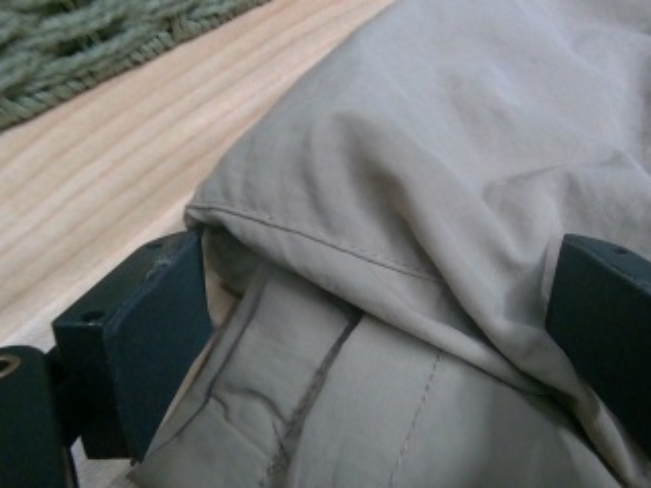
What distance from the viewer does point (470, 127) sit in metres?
0.12

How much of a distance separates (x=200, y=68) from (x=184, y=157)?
36mm

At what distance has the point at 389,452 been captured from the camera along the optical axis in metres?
0.08

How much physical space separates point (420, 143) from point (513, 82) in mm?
58

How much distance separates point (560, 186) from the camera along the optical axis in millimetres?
111

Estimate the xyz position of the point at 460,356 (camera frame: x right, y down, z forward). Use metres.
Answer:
(0.028, 0.023, 0.089)

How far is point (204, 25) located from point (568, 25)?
0.13 meters

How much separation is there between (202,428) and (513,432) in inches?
2.41

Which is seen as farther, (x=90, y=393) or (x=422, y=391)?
(x=422, y=391)

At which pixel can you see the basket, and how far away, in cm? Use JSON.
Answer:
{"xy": [31, 62], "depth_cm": 11.1}

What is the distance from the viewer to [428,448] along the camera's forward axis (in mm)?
84

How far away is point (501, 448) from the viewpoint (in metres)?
0.09

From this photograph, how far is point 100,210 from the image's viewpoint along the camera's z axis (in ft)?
0.37

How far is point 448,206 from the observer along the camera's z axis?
0.10 m

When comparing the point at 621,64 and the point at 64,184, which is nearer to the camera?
the point at 64,184

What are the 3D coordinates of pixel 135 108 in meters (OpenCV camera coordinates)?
(-0.055, -0.039, 0.129)

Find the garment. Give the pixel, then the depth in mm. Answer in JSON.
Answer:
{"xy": [477, 171], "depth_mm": 114}

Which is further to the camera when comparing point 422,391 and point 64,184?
point 64,184

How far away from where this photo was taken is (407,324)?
0.09 m
